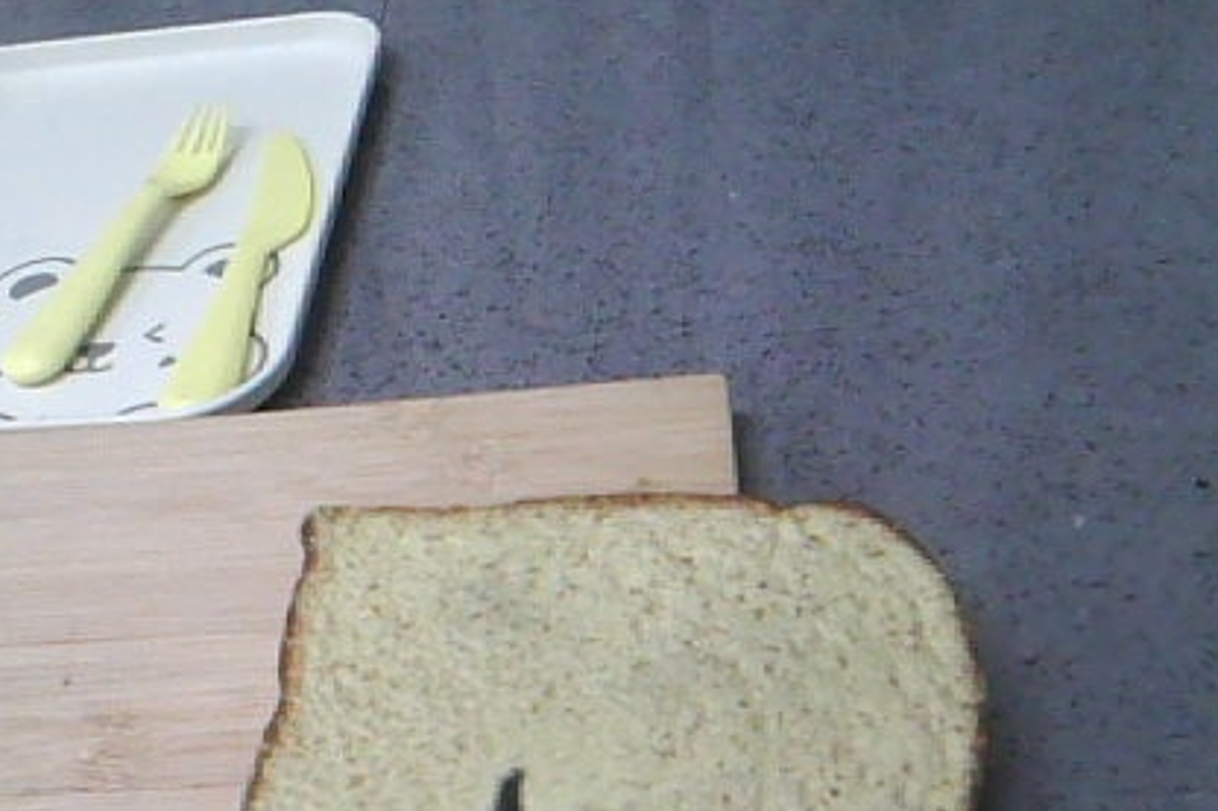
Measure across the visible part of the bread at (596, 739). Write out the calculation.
True span ≈ 14.0 cm
Opposite edges: (263, 747), (980, 731)
Span in pixels = √((980 − 263)² + (747 − 731)²) = 717 px
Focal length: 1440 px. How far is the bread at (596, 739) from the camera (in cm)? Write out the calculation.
Depth = focal length × true span / span in pixels = 1440 × 14.0 / 717 = 28.1 cm
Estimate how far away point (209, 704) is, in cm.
33.0
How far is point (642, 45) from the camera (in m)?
0.57
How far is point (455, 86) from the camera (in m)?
0.57
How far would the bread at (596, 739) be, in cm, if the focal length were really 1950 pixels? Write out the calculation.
Depth = focal length × true span / span in pixels = 1950 × 14.0 / 717 = 38.1 cm
